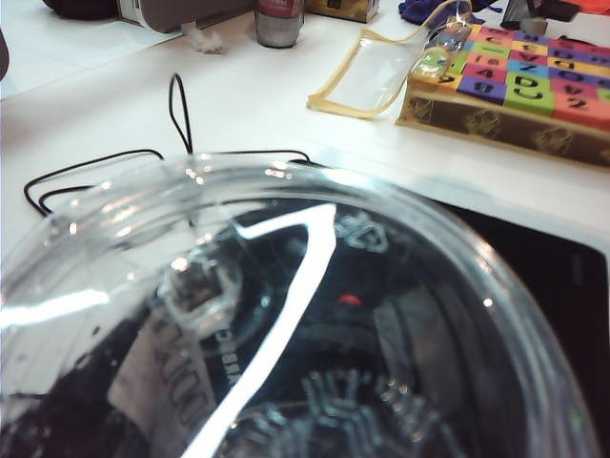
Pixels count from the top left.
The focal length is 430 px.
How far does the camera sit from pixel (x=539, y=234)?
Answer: About 14.8 in
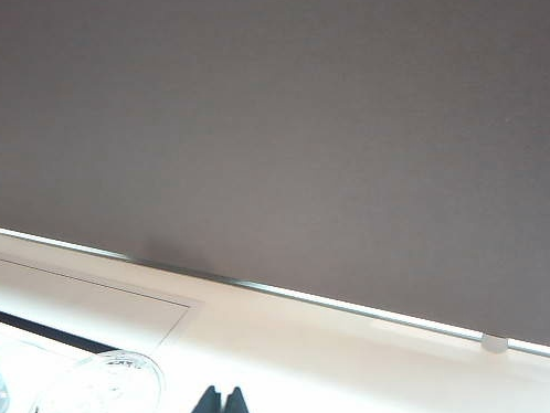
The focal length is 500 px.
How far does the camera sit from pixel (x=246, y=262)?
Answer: About 22.1 in
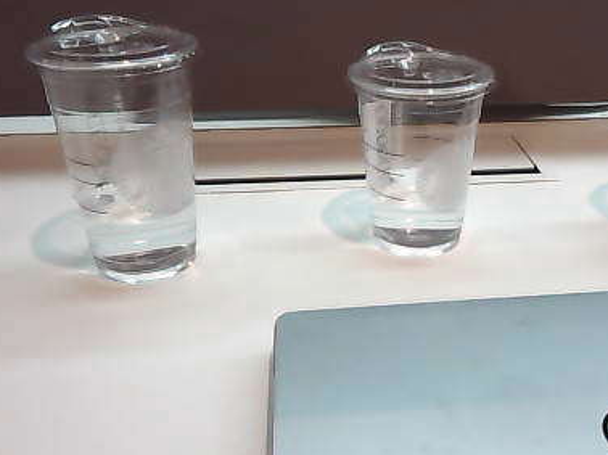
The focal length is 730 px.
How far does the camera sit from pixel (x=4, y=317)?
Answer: About 17.9 in
